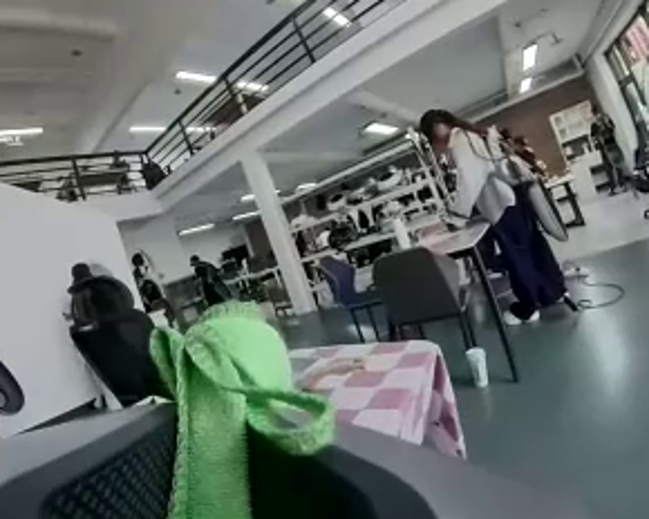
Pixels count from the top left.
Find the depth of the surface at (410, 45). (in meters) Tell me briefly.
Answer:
It's roughly 3.05 meters from the lens.
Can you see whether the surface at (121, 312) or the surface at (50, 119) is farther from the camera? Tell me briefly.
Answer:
The farther one is the surface at (50, 119).
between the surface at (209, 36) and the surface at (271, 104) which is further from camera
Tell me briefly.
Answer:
My answer is the surface at (209, 36).
